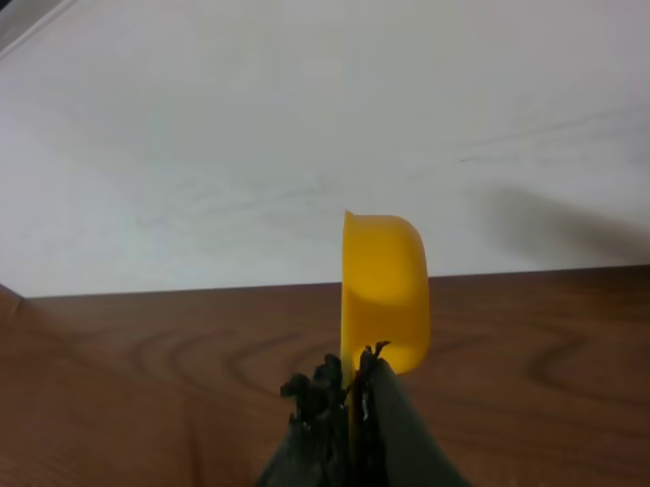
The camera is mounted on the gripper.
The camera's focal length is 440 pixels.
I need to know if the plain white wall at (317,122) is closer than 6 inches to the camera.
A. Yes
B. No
B
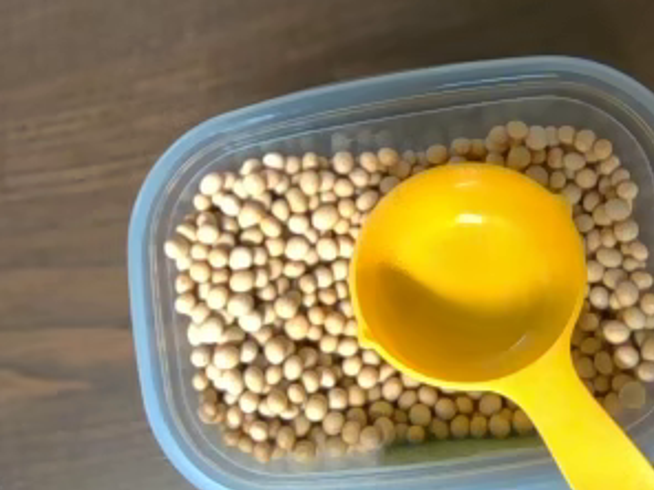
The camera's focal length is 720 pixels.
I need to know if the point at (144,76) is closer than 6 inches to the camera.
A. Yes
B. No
B
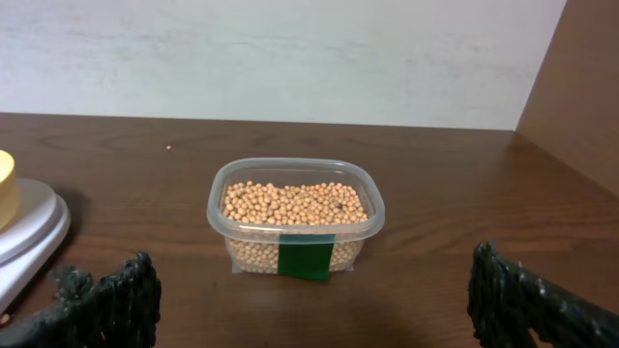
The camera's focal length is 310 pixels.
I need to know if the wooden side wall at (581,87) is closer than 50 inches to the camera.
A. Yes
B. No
A
